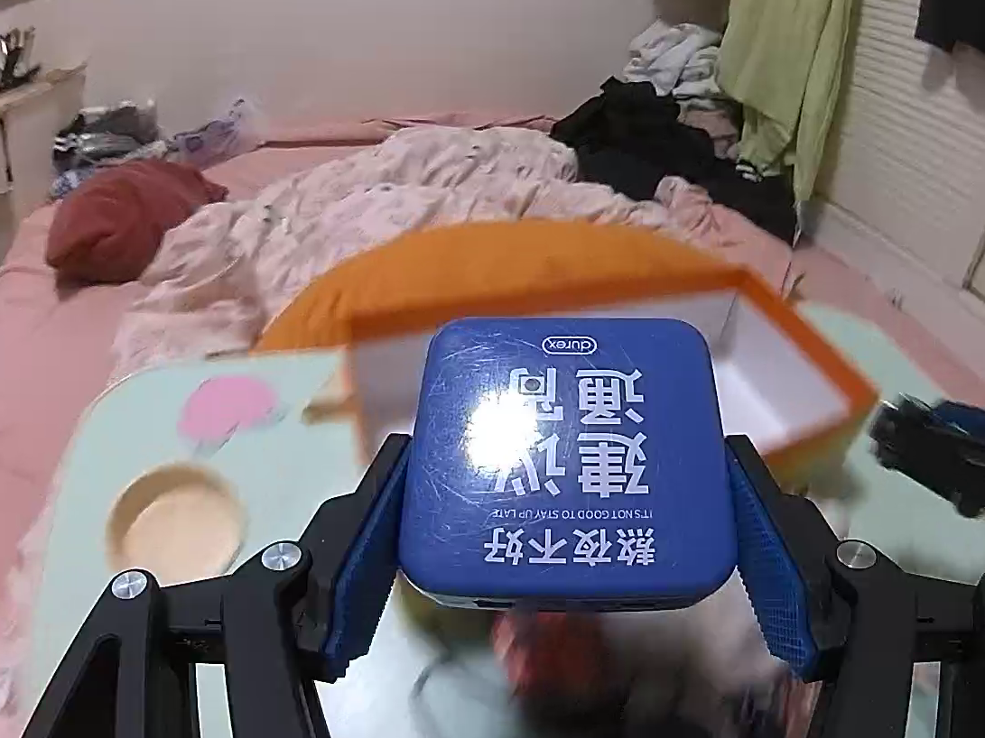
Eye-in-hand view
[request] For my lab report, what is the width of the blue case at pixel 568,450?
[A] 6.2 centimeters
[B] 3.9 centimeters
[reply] [A] 6.2 centimeters
